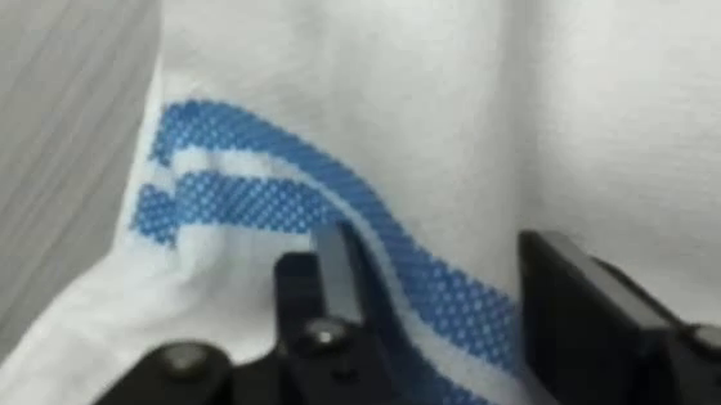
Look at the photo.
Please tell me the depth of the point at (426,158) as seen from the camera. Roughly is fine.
0.16 meters
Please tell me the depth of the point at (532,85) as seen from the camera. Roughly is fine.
0.16 meters
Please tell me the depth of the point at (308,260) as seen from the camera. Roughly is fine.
0.16 meters
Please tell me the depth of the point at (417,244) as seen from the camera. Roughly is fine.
0.16 meters
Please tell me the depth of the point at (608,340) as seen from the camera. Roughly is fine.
0.14 meters
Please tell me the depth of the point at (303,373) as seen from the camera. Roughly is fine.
0.12 meters
